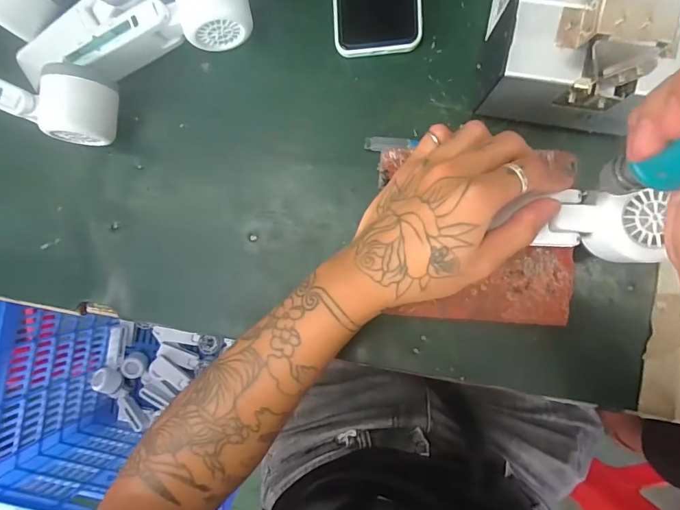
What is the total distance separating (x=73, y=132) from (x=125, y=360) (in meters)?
0.88

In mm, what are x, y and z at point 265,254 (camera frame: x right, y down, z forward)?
(-68, 0, 372)

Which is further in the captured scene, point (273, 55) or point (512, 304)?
point (273, 55)

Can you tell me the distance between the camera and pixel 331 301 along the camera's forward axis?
0.28 metres

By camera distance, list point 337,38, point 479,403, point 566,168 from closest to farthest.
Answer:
point 566,168 < point 337,38 < point 479,403

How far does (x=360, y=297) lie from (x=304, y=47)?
0.797ft

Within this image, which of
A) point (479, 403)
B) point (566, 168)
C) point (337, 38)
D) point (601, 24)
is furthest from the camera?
point (479, 403)

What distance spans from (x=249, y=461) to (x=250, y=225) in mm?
193

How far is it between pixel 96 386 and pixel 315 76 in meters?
0.99

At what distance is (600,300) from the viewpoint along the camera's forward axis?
356mm

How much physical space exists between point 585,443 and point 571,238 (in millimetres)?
326

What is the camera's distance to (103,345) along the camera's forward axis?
1.03 m

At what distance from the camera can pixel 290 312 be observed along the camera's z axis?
0.29m

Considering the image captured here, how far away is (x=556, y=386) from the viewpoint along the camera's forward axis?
14.05 inches

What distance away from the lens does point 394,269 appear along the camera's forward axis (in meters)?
0.27

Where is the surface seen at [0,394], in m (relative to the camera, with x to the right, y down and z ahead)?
(-0.620, 0.254, 0.727)

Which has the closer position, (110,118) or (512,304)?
(512,304)

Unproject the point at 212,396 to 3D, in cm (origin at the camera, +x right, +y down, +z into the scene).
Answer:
(-9.1, 10.0, 29.0)

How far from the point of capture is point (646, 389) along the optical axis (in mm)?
348

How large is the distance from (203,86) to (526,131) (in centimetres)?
28.8

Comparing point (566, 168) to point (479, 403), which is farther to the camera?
point (479, 403)

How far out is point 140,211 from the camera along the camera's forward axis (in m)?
0.37

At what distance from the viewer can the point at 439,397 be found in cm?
52.3
